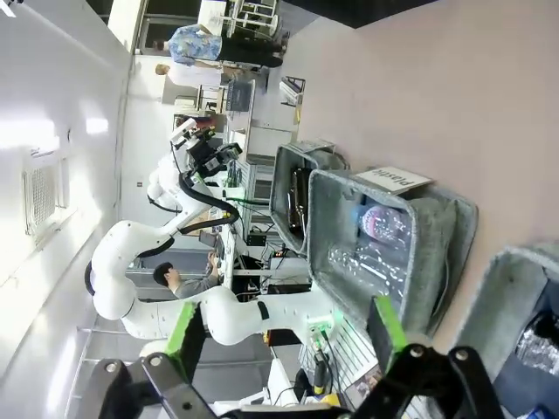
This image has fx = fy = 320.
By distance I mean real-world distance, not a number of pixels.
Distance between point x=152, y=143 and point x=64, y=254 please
3.16 meters
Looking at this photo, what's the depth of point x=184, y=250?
5.63 meters
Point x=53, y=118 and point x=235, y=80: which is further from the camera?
point x=53, y=118
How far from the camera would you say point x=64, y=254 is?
2.88 meters
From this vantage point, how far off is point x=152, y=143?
5.50 meters
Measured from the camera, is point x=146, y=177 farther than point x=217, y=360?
yes
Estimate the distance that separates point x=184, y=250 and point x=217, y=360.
2.33 meters
